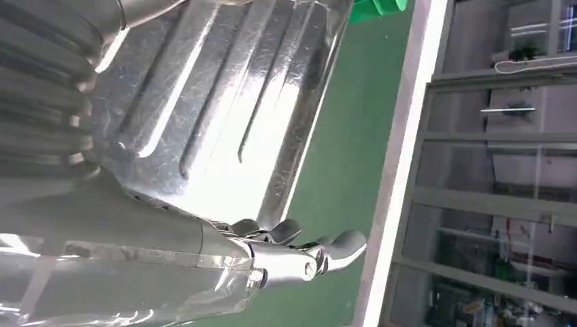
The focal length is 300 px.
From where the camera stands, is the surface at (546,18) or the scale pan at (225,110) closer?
the scale pan at (225,110)
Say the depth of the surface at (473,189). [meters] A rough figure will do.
approximately 2.48 m
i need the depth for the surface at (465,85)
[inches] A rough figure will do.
approximately 102 in
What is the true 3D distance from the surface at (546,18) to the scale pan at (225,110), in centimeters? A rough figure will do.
approximately 342 cm
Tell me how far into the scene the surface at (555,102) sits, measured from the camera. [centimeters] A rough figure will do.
approximately 227 cm
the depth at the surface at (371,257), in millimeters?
approximately 2358 mm
